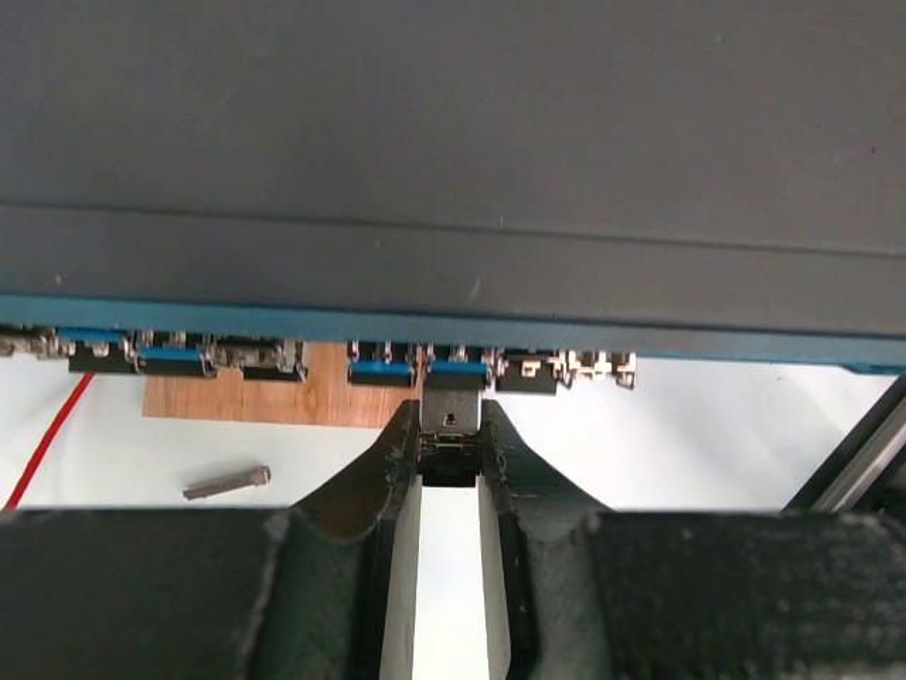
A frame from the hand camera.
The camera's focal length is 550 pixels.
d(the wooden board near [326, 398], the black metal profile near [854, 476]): 41.8 cm
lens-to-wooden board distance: 39.0 cm
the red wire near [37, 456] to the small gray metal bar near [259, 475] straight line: 14.9 cm
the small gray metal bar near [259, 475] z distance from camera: 38.5 cm
